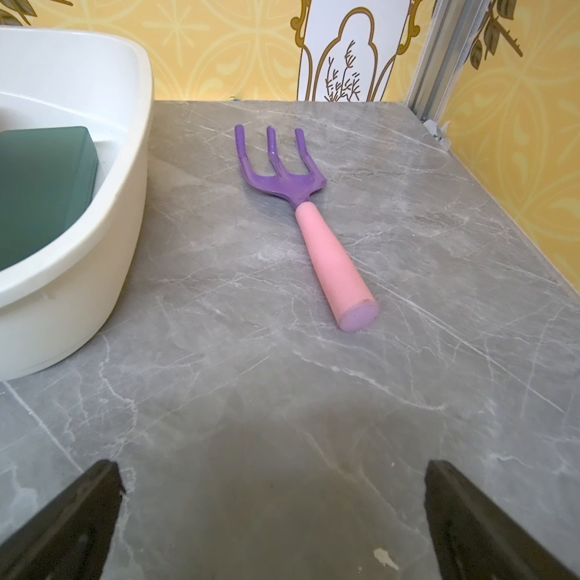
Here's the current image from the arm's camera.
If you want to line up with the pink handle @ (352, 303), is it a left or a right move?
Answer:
Right.
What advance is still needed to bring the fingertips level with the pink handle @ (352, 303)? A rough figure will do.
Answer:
11cm.
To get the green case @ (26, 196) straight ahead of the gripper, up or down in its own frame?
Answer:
Up.
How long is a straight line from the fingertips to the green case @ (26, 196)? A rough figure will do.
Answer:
23cm.
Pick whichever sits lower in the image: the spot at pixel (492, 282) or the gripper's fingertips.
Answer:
The gripper's fingertips.
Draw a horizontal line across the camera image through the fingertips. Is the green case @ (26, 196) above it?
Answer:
Yes.
